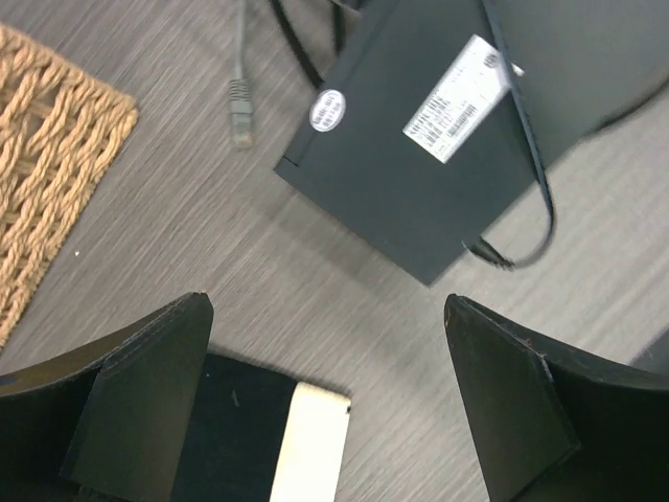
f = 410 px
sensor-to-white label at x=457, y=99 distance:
0.168 meters
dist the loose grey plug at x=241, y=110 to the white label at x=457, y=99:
0.156 meters
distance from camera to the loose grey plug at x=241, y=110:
0.272 meters
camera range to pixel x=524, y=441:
0.091 meters
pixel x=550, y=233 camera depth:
0.252 meters
